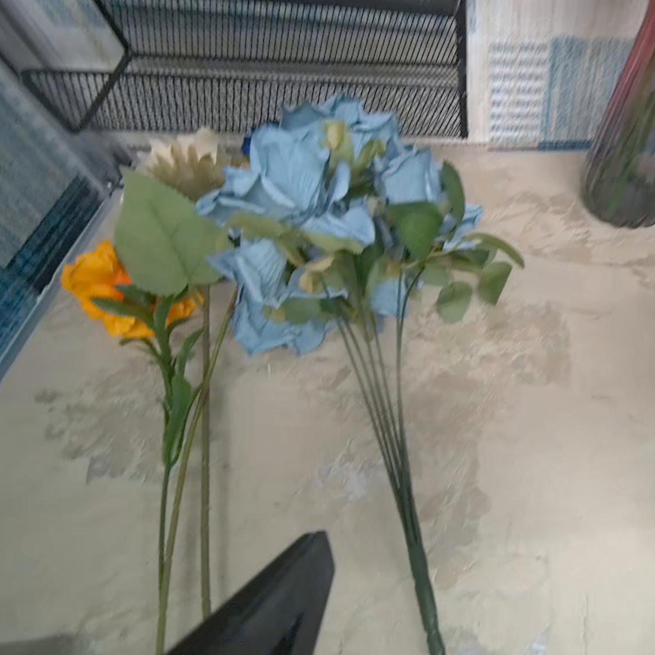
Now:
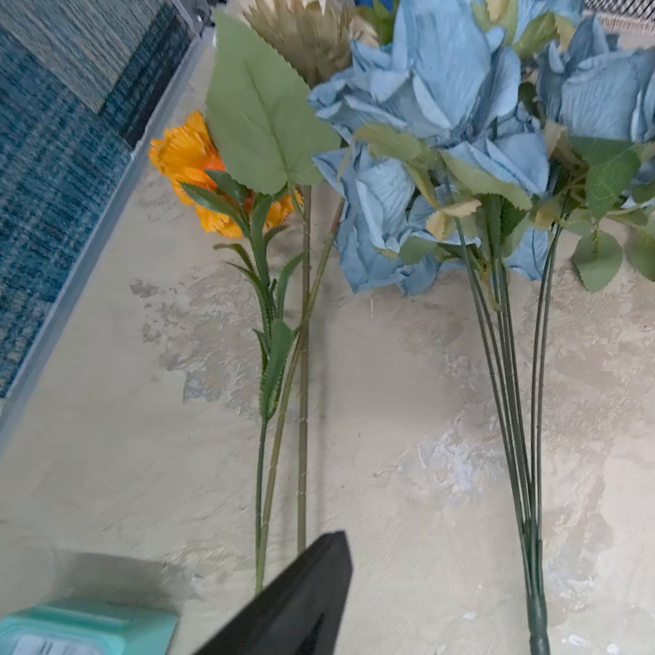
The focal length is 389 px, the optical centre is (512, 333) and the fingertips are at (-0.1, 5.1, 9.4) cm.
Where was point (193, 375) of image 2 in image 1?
[97, 458]
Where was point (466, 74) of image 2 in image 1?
[306, 176]
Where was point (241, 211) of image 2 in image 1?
[146, 311]
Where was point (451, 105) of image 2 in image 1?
[299, 196]
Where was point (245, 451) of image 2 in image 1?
[148, 512]
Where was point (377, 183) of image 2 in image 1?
[253, 257]
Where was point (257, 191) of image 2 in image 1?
[161, 295]
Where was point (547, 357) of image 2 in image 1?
[422, 378]
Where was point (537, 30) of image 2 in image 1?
[369, 152]
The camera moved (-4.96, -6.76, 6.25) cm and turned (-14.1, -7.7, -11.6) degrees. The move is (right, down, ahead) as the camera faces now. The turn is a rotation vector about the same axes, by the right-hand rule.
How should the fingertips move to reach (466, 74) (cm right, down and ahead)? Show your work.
In image 1: (306, 176)
Lens distortion: small
Without the rotation = (306, 176) rotated by (14.1, 7.7, 11.6) degrees = (391, 25)
Parallax in x = 391 - 466 = -75 px
Pixels from centre = 391 - 512 = -121 px
Depth = (focal length * move right - pixels from centre * move ahead) / parallax = (389 * (-4.96) - (-121) * 6.25) / (-75) = (-1929.44 - (-756.25)) / (-75) = -1173.19 / (-75) = 15.6 cm
Right of the camera ≈ -1.8 cm
Down from the camera ≈ -9.7 cm
Offset = (right, down, depth) - fingertips = (-1.8, -9.7, 15.6) - (-0.1, 5.1, 9.4) = (-1.7, -14.8, 6.2) cm
Is that point where the fingertips would close? no
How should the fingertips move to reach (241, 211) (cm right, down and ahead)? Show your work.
In image 1: (146, 311)
Lens distortion: small, but non-square pixels can throw off triangulation
Depth ≈ 24.3 cm
Right of the camera ≈ -16.9 cm
Down from the camera ≈ -7.1 cm
Offset = (right, down, depth) - fingertips = (-16.9, -7.1, 24.3) - (-0.1, 5.1, 9.4) = (-16.8, -12.2, 14.9) cm
Is that point where the fingertips would close? no
